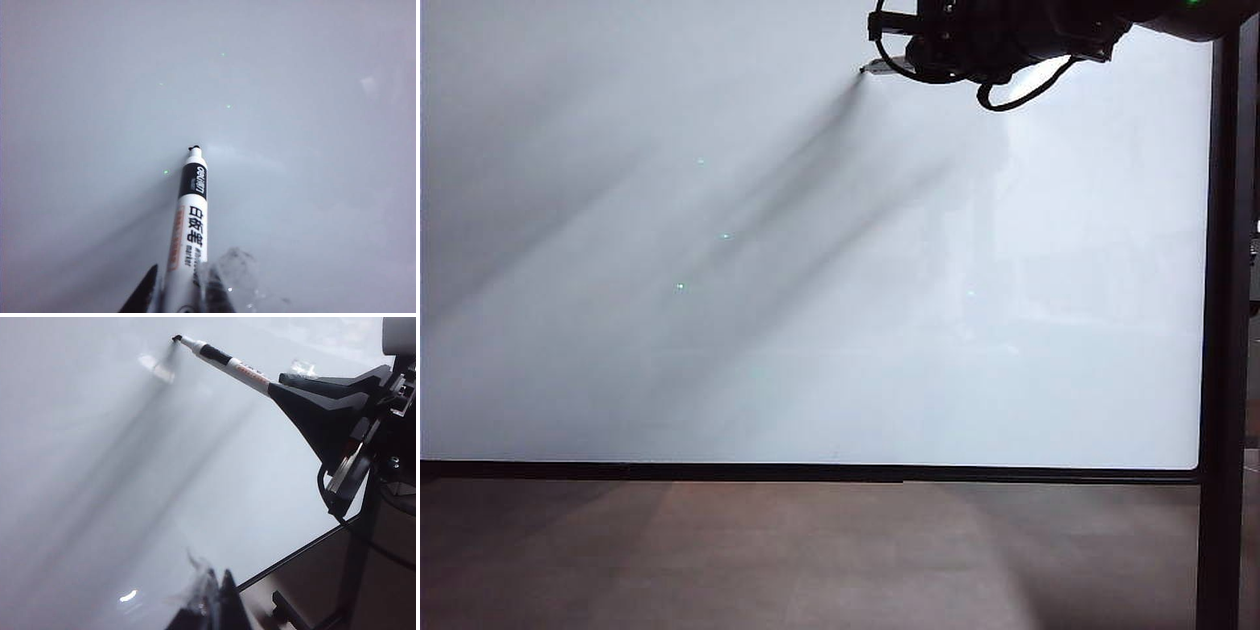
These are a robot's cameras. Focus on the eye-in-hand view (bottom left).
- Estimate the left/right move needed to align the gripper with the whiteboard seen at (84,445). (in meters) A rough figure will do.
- 0.14 m left.
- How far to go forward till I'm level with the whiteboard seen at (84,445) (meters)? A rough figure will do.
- Roughly 0.22 m.
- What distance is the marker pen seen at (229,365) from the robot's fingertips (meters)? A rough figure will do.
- Roughly 0.24 m.
